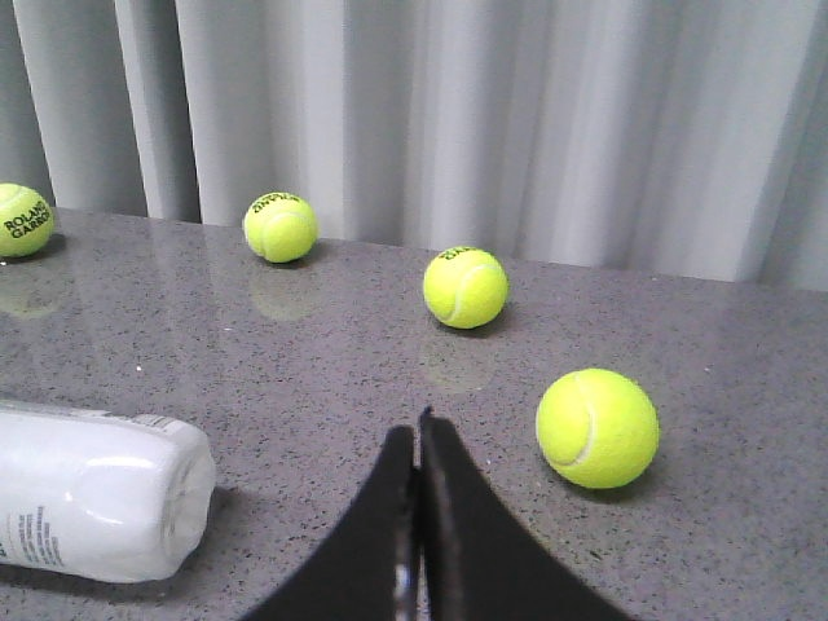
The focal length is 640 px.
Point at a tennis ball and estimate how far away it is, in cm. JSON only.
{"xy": [597, 426], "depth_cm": 34.4}
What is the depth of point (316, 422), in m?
0.413
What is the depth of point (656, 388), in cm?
46.3
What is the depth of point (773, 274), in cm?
65.6
